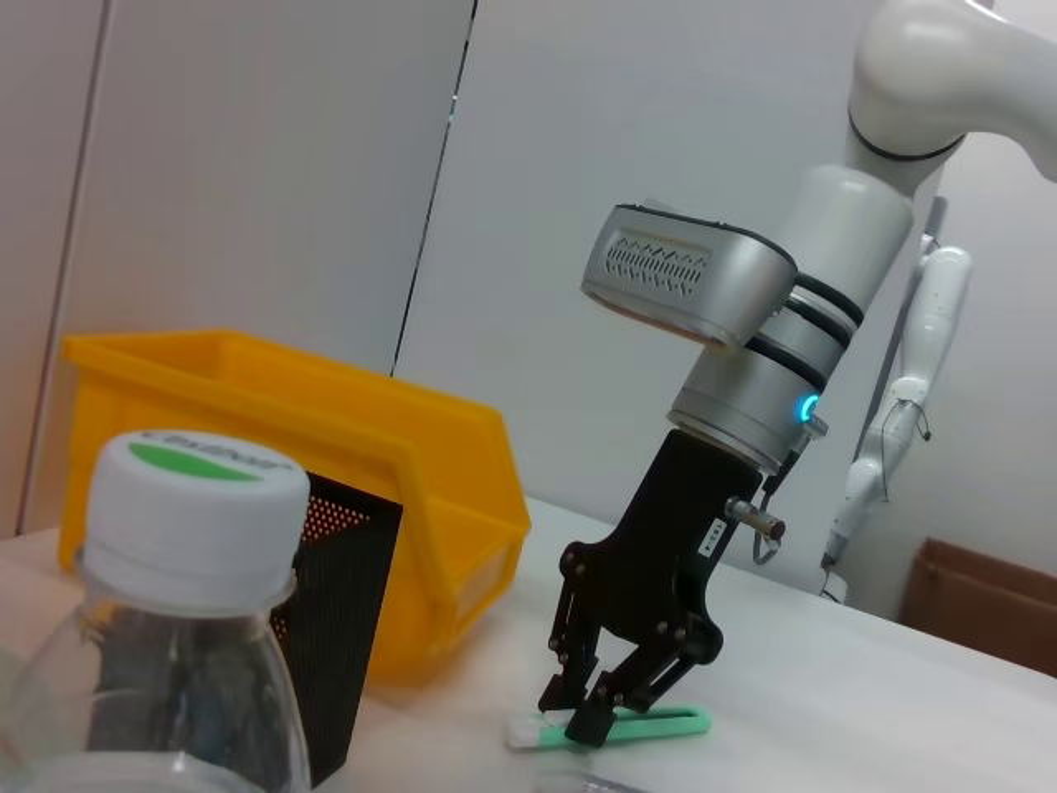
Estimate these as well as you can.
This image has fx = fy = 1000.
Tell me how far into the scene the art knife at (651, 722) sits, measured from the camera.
roughly 49 cm
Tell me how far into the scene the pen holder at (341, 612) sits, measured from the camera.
roughly 36 cm
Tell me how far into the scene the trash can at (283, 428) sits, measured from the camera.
roughly 46 cm
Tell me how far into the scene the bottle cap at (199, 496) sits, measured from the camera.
roughly 14 cm
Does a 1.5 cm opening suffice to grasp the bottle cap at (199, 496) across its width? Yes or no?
no
